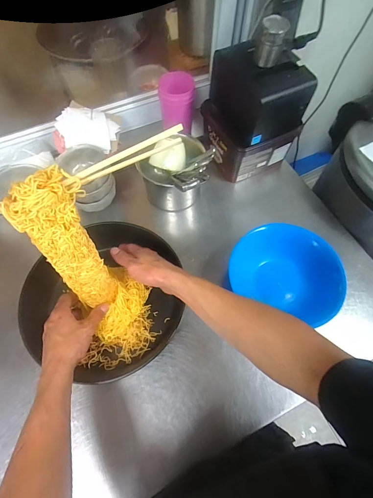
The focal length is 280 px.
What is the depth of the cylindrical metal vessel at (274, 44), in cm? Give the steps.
Endpoints: (277, 14), (264, 68)
Actual size ≈ 10.4 cm
Apparent size = √((277 - 264)² + (68 - 14)²) = 56 px
Depth = focal length × actual size / apparent size = 280 × 10.4 / 56 = 52.0 cm
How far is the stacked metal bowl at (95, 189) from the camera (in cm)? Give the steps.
Endpoints: (75, 146), (104, 209)
Actual size ≈ 15.5 cm
Apparent size = √((104 - 75)² + (209 - 146)²) = 69 px
Depth = focal length × actual size / apparent size = 280 × 15.5 / 69 = 62.9 cm
